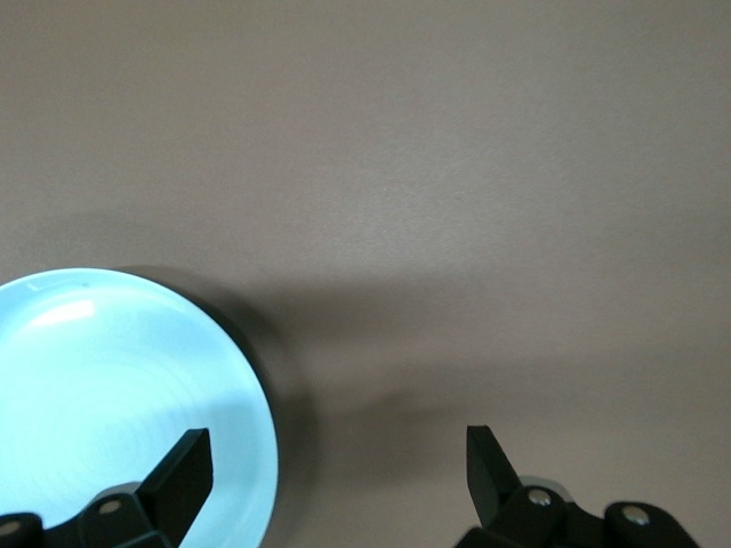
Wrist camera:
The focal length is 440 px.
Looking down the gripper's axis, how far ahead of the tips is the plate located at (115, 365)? 2.5 in
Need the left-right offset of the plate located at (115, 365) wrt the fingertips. left by 4.6 in
